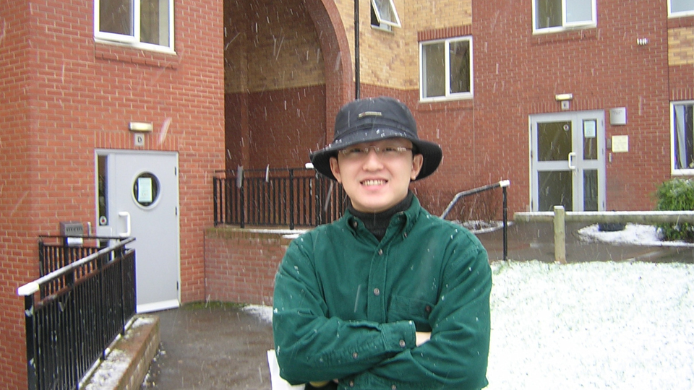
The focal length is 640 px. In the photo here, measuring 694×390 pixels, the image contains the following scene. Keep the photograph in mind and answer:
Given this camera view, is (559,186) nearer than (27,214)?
No

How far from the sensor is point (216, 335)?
25.9 feet

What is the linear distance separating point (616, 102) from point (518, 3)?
10.8ft

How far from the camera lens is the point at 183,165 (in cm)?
1003

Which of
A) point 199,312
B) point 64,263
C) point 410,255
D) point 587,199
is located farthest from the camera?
point 587,199

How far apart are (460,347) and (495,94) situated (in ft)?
45.6

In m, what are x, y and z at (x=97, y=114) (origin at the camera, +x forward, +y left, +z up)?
(8.99, 3.50, 1.13)

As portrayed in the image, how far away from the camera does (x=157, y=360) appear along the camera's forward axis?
22.4ft

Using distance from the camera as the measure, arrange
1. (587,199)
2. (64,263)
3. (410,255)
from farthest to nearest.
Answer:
(587,199) → (64,263) → (410,255)

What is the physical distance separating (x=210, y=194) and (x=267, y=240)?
157 cm

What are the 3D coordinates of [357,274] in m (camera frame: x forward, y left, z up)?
(2.12, -0.03, -0.26)

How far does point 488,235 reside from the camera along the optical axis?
503 inches

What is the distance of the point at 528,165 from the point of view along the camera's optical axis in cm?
1473

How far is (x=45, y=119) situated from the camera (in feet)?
27.8

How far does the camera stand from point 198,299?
1016 cm

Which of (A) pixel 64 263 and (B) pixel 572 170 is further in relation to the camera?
(B) pixel 572 170

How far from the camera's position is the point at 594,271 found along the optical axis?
774 cm

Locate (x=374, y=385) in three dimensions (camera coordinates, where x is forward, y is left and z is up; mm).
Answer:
(2008, -87, -595)

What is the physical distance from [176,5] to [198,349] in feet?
18.2

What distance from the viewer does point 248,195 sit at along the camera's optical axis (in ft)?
32.5

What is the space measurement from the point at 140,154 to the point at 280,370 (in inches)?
315

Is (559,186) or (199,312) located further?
(559,186)

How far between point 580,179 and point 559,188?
54cm
